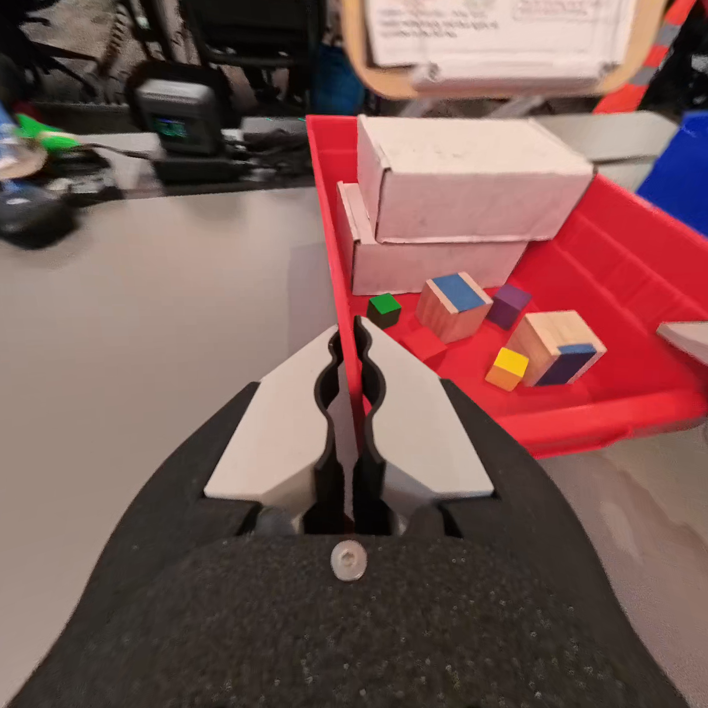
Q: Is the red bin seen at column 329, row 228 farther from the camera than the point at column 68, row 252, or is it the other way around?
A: the point at column 68, row 252
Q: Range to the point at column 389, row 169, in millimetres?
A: 192 millimetres
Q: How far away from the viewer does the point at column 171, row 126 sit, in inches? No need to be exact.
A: 14 inches
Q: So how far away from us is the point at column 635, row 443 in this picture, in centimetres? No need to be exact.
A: 24 centimetres
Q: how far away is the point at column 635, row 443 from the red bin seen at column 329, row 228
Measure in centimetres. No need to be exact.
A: 29 centimetres
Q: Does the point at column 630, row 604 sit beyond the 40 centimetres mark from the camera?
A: no
